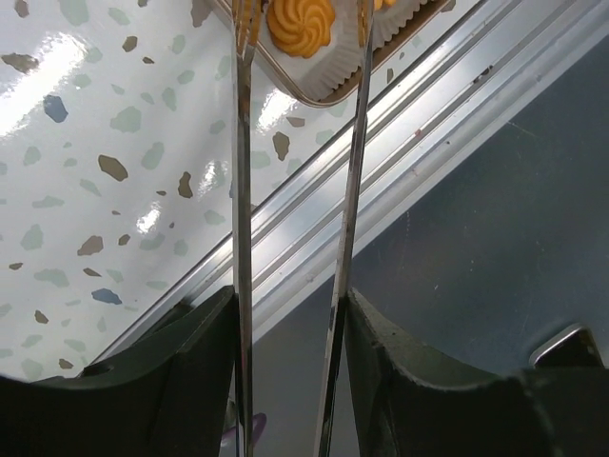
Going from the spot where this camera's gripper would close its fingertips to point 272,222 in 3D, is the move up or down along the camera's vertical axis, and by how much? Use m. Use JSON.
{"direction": "up", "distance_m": 0.032}

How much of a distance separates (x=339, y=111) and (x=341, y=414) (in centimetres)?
30.6

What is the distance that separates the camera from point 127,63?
8.74 inches

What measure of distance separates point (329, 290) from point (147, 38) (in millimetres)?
230

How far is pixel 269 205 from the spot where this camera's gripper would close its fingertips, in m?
0.144

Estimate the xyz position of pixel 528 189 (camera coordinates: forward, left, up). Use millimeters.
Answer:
(333, -197, 38)

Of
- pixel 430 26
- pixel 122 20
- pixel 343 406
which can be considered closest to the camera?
pixel 122 20

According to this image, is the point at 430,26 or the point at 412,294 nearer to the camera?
the point at 430,26

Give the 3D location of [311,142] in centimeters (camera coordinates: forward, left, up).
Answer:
(27.1, -0.1, 6.5)

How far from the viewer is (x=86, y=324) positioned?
0.288 meters

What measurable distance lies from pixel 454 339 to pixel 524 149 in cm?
20.4

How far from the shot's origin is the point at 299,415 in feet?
1.272

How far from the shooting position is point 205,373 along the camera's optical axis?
9.7cm

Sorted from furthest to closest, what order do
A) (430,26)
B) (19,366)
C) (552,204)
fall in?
(552,204) > (19,366) > (430,26)

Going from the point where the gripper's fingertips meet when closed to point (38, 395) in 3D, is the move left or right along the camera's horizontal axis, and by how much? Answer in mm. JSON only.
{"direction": "left", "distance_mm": 22}

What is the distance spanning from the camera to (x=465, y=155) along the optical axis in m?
0.304

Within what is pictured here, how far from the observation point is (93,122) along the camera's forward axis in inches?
9.09

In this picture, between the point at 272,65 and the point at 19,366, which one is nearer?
the point at 272,65

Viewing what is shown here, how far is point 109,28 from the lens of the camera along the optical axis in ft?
0.697

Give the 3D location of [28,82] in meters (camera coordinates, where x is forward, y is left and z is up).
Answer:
(0.214, 0.165, 0.087)

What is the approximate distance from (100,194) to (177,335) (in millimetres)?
198

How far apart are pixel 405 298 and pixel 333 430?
172 mm

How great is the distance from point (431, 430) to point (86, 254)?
0.278 metres

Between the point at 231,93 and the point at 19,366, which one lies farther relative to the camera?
the point at 19,366

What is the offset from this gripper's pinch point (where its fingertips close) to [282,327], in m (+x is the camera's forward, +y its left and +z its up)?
(0.184, 0.017, -0.062)

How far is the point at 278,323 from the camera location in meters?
0.329

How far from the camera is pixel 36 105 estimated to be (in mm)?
220
